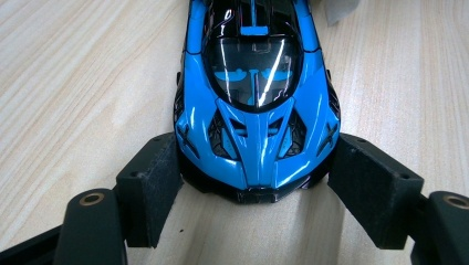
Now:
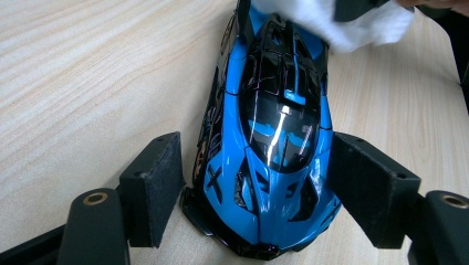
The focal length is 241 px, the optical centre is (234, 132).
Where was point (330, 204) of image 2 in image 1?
[323, 131]
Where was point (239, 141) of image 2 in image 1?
[208, 96]
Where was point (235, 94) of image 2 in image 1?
[198, 53]
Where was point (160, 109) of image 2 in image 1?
[148, 91]
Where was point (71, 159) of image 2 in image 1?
[83, 154]
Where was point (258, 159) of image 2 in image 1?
[231, 107]
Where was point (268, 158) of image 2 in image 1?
[241, 102]
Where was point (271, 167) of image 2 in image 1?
[246, 110]
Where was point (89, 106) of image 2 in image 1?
[88, 108]
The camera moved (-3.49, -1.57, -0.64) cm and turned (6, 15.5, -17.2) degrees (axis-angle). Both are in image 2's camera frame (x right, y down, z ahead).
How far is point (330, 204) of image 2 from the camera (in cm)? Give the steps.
Match in image 1: (323, 131)
Lens distortion: small
Corrected for the turn = (323, 131) rotated by (-6, -15.5, 17.2) degrees = (248, 171)
Shift in x = 248 - 330 = -82 px
Pixels from centre = 248 - 234 = 14 px
Depth = (focal length * move right - pixels from centre * move ahead) / shift = (241 * (-3.49) - 14 * (-0.64)) / (-82) = (-841.09 - (-8.96)) / (-82) = -832.13 / (-82) = 10.1 cm
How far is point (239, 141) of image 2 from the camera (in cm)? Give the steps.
Match in image 1: (208, 96)
Lens distortion: small
Corrected for the turn = (208, 96) rotated by (-6, -15.5, 17.2) degrees = (149, 103)
Shift in x = 149 - 239 = -90 px
Pixels from centre = 149 - 234 = -85 px
Depth = (focal length * move right - pixels from centre * move ahead) / shift = (241 * (-3.49) - (-85) * (-0.64)) / (-90) = (-841.09 - 54.4) / (-90) = -895.49 / (-90) = 9.9 cm
